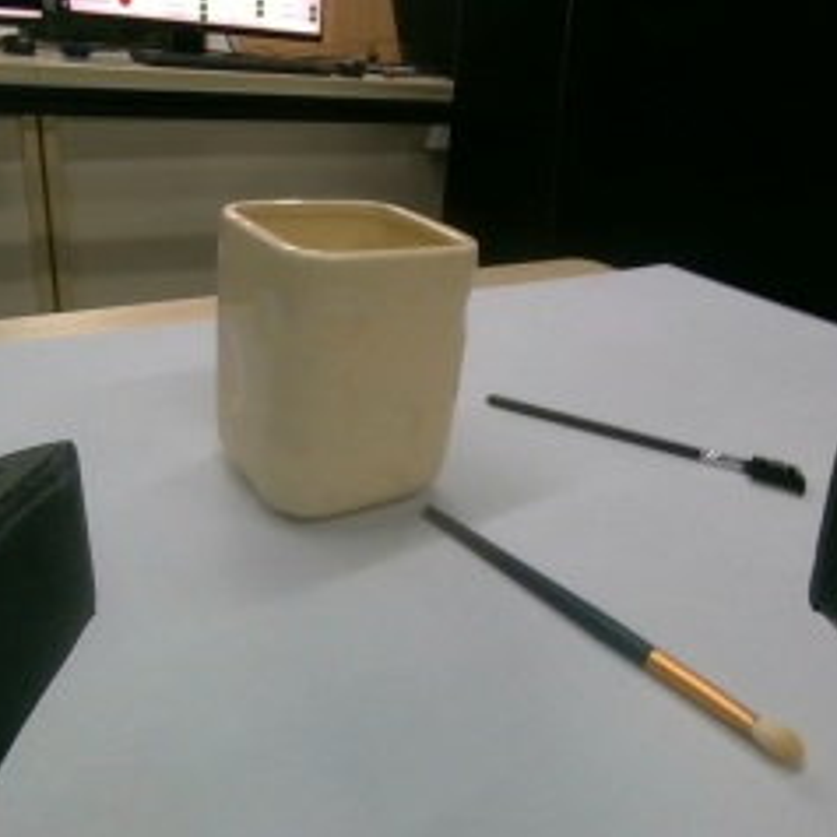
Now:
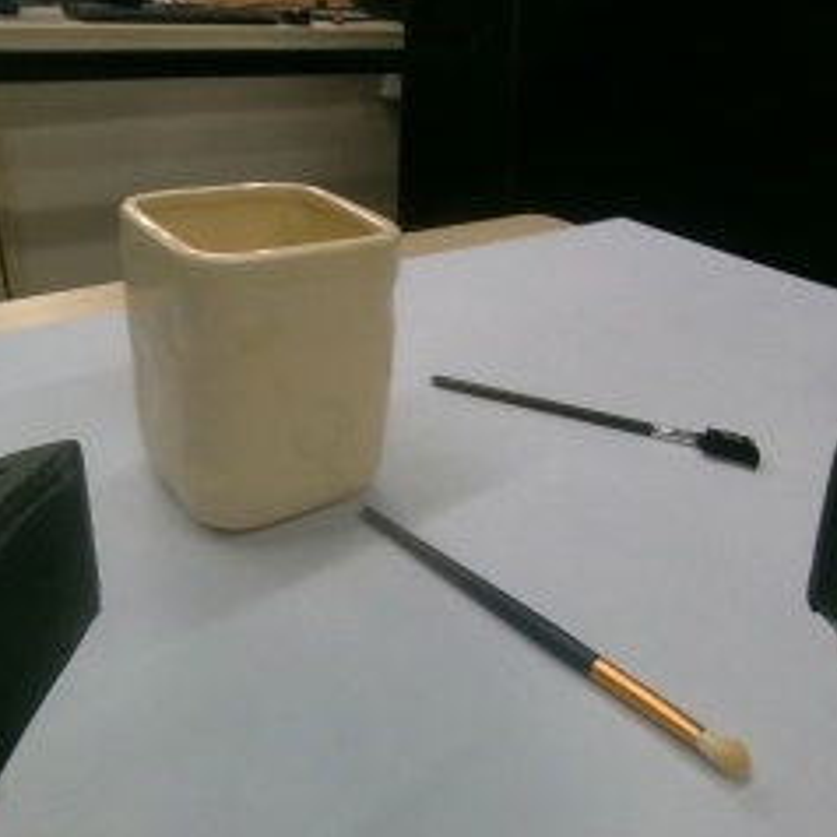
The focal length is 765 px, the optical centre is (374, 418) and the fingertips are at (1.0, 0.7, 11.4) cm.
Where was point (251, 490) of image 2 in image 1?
[324, 480]
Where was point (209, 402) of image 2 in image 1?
[293, 390]
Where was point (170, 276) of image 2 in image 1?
[268, 271]
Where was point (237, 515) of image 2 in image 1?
[309, 503]
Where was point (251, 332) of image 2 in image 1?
[339, 326]
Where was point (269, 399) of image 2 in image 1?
[349, 391]
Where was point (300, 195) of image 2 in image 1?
[380, 212]
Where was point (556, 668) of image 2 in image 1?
[613, 658]
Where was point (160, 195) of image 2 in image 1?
[255, 203]
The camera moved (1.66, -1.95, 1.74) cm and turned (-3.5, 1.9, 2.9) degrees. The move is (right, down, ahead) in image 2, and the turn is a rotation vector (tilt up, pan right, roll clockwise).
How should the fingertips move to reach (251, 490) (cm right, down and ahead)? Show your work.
Same point in image 1: (324, 480)
Lens distortion: small
With the camera's turn undone = (324, 480) rotated by (3.5, -1.9, -2.9) degrees = (301, 436)
Parallax in y = 436 - 490 = -54 px
Pixels from centre = 436 - 418 = 18 px
Depth = (focal length * move down - pixels from centre * move ahead) / parallax = (765 * (-1.95) - 18 * 1.74) / (-54) = (-1491.75 - 31.32) / (-54) = -1523.07 / (-54) = 28.2 cm
Right of the camera = (x - centre x) * depth / focal length = (251 - 374) * 28.2 / 765 = -4.5 cm
Down from the camera = (y - centre y) * depth / focal length = (490 - 418) * 28.2 / 765 = 2.7 cm
Offset = (right, down, depth) - fingertips = (-4.5, 2.7, 28.2) - (1.0, 0.7, 11.4) = (-5.5, 2.0, 16.8) cm
Would closing now pinch that exact spot? no
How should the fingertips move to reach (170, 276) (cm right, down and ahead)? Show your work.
Same point in image 1: (268, 271)
Lens distortion: small
With the camera's turn undone = (268, 271) rotated by (3.5, -1.9, -2.9) degrees = (232, 227)
Parallax in x = 232 - 170 = 62 px
Pixels from centre = 232 - 374 = -142 px
Depth = (focal length * move right - pixels from centre * move ahead) / parallax = (765 * 1.66 - (-142) * 1.74) / 62 = (1269.9 - (-247.08)) / 62 = 1516.98 / 62 = 24.5 cm
Right of the camera = (x - centre x) * depth / focal length = (170 - 374) * 24.5 / 765 = -6.5 cm
Down from the camera = (y - centre y) * depth / focal length = (276 - 418) * 24.5 / 765 = -4.5 cm
Offset = (right, down, depth) - fingertips = (-6.5, -4.5, 24.5) - (1.0, 0.7, 11.4) = (-7.5, -5.2, 13.1) cm
Would closing now pinch that exact spot? no
